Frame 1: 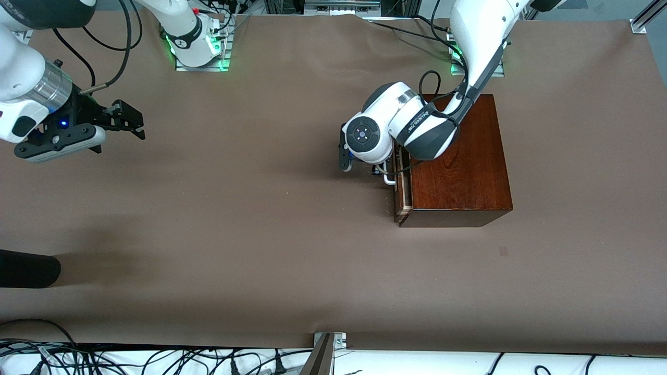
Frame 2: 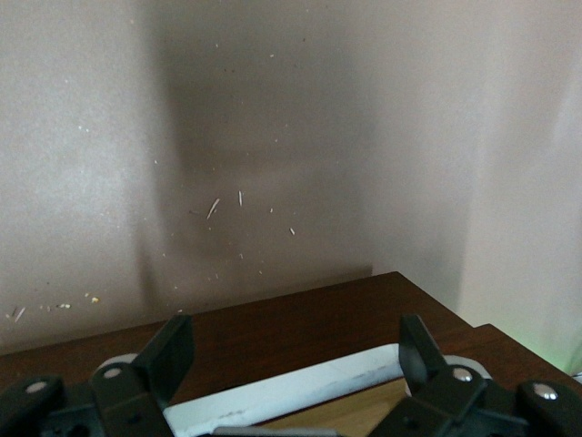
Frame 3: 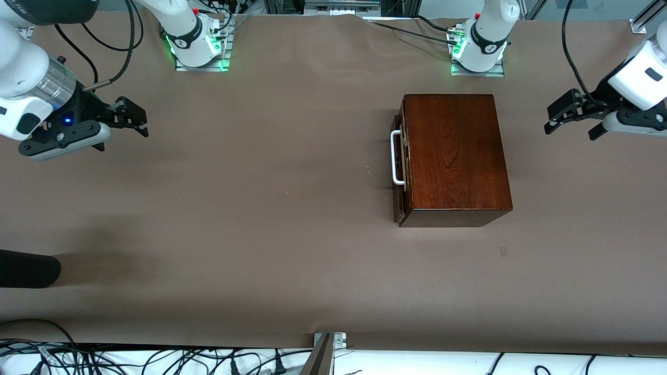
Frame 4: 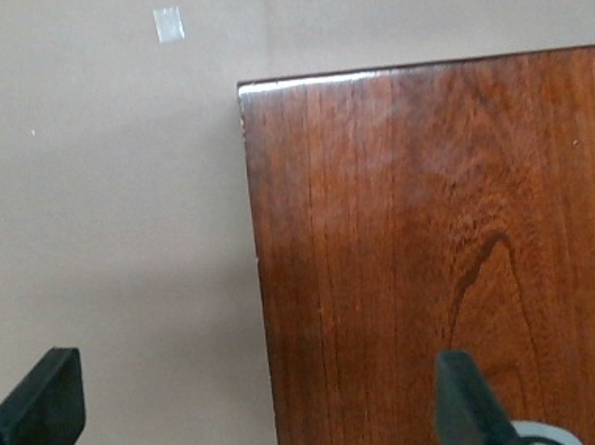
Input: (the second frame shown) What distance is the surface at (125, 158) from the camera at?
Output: 22.9 centimetres
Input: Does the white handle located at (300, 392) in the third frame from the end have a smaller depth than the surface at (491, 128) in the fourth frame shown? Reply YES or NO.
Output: YES
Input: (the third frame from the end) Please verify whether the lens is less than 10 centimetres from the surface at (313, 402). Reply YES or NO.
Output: NO
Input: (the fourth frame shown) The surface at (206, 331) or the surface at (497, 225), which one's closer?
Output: the surface at (497, 225)
